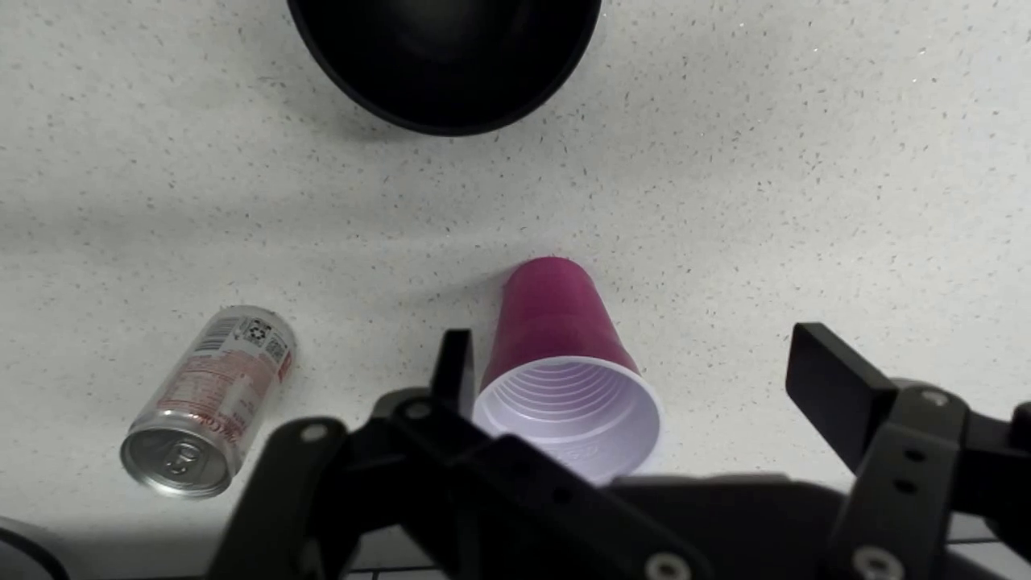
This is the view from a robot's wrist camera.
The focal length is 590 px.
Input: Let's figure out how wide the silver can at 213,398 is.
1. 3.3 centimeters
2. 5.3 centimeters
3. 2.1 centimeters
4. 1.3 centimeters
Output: 2
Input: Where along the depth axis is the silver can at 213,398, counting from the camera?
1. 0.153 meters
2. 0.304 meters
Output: 2
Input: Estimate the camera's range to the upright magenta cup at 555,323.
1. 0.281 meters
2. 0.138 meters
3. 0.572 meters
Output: 1
